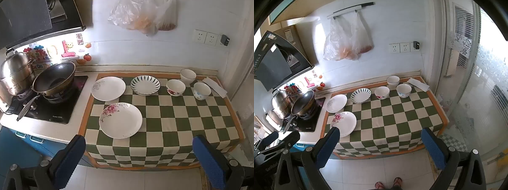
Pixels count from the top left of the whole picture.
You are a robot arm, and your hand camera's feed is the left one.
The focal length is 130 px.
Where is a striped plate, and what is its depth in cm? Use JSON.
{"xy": [145, 85], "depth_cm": 82.5}
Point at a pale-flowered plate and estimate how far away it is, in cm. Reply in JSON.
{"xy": [108, 88], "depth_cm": 79.6}
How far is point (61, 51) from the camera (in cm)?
80.0
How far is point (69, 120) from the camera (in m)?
0.626
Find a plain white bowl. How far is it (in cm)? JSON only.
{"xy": [188, 76], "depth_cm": 85.2}
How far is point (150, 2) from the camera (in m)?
0.498
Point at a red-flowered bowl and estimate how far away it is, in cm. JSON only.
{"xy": [175, 87], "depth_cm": 78.3}
